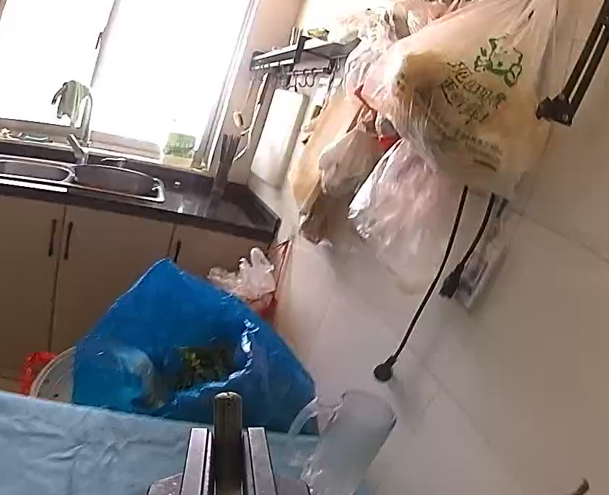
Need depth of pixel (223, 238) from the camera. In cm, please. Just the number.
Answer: 149.3
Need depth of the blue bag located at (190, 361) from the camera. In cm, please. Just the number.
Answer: 86.9
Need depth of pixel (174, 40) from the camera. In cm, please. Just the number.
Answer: 179.2
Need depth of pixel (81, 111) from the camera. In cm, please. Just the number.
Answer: 154.8
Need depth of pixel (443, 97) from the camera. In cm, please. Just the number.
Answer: 54.0
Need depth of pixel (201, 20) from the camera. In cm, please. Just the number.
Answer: 179.8
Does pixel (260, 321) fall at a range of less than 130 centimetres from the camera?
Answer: yes
